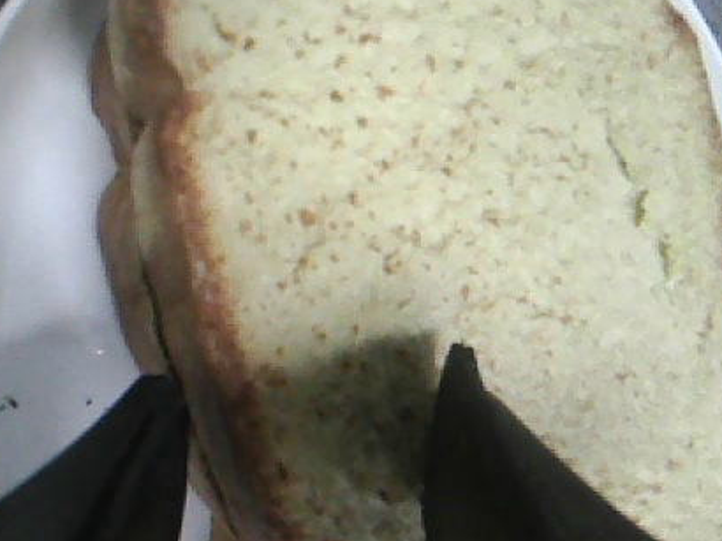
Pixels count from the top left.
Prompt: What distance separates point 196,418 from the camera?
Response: approx. 13 centimetres

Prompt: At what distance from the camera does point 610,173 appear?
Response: approx. 15 centimetres

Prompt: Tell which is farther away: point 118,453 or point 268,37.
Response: point 268,37

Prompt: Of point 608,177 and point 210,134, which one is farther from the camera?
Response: point 608,177

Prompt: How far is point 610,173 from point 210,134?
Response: approx. 7 centimetres

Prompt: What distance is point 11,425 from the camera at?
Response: approx. 13 centimetres

